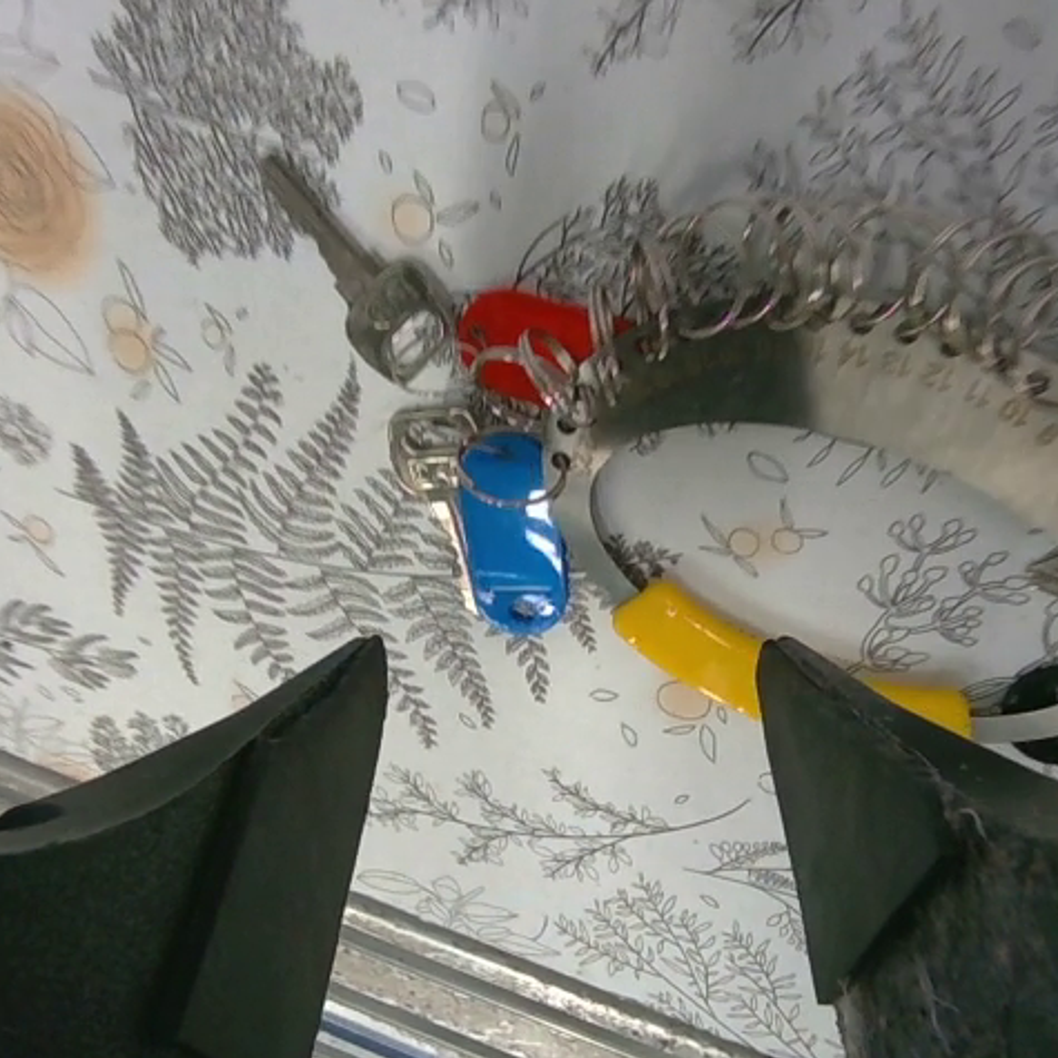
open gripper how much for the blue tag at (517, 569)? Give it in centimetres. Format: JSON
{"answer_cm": 2.1}

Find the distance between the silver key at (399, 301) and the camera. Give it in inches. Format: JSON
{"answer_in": 7.2}

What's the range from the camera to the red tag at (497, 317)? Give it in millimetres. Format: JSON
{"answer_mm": 178}

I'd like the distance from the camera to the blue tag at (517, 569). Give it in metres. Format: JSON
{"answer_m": 0.194}

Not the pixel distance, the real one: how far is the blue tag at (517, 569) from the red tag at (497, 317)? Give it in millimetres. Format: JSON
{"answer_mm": 54}

